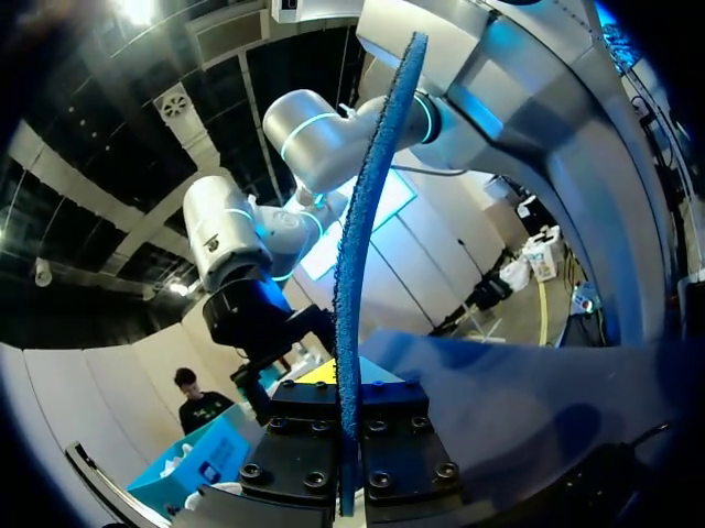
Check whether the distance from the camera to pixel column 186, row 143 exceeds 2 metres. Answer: yep
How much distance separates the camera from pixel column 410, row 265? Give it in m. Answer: Roughly 2.26 metres from the viewpoint.
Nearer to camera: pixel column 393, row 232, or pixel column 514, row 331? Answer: Pixel column 514, row 331.
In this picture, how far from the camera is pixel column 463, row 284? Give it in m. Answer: 2.29 metres, roughly.
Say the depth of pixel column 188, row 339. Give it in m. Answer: Estimated at 2.32 metres.
